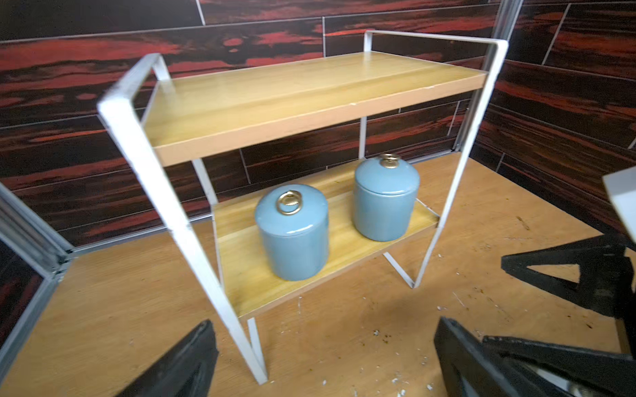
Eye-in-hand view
Estimate the true distance between the spot at pixel (x=232, y=261) and the spot at pixel (x=487, y=73). Answer in centimetres. Answer: around 32.5 cm
How much distance separates the camera from the spot at pixel (x=417, y=210) (centimetres)? Answer: around 33.0 cm
How far away does the spot at pixel (x=487, y=73) sit from the point where this was shot (centimetres)? Answer: around 20.8 cm
Which one is closer to the lens, the spot at pixel (x=162, y=187) or the spot at pixel (x=232, y=261), in this image? Answer: the spot at pixel (x=162, y=187)
Report the depth value at the spot at pixel (x=231, y=329). Answer in centimetres. Answer: around 23.0 cm
